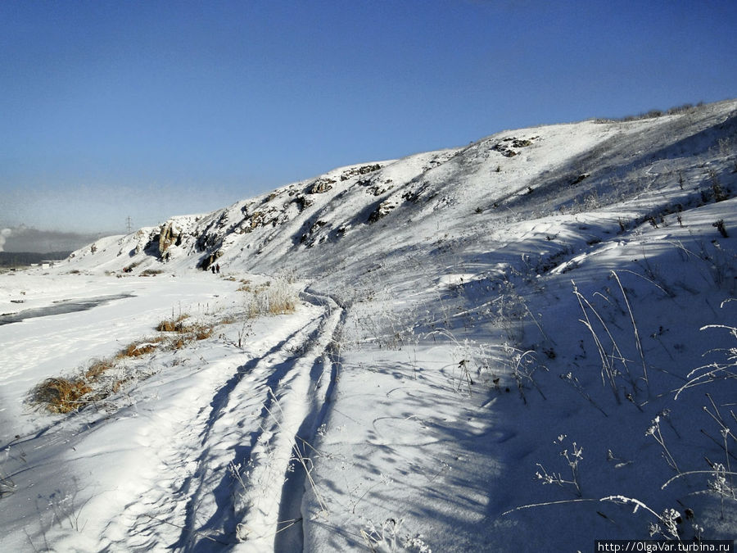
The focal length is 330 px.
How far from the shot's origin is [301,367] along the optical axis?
5660mm

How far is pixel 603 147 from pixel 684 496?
31801 millimetres

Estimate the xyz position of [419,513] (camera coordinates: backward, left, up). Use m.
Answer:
(-2.24, -0.34, -1.59)

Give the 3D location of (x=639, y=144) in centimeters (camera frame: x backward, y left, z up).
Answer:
(-2144, -1738, 844)

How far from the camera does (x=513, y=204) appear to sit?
74.7 ft

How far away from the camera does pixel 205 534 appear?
2.43m

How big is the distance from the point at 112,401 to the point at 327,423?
140 inches

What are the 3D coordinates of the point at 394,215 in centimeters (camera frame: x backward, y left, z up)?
(-3447, -266, 632)

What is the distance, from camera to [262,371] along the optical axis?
18.7 ft

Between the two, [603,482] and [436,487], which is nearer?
[603,482]

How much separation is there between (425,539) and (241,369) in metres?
4.68

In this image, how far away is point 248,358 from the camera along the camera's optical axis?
644cm

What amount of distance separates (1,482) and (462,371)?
4785 millimetres

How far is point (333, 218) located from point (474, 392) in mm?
40708

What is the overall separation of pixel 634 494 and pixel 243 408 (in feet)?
13.1

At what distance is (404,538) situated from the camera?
2082 mm

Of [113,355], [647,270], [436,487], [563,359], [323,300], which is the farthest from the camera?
[323,300]

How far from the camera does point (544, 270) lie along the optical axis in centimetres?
732

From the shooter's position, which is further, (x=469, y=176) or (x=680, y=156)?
(x=469, y=176)

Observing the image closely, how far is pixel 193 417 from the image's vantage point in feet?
14.0

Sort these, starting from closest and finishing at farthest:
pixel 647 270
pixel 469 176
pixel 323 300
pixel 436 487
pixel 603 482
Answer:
pixel 603 482, pixel 436 487, pixel 647 270, pixel 323 300, pixel 469 176

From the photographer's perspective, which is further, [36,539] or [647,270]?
[647,270]

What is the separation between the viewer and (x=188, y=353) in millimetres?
6926
